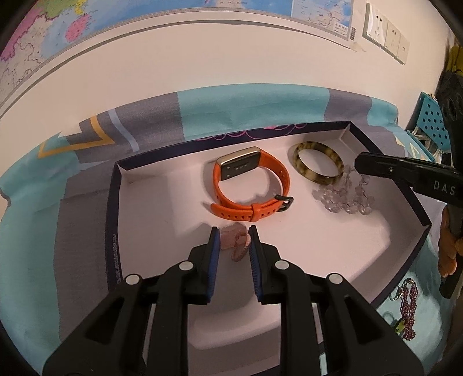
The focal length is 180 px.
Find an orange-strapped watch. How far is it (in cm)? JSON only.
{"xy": [232, 165], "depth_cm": 15.2}
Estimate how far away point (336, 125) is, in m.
0.20
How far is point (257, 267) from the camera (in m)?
0.08
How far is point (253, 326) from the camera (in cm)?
9.0
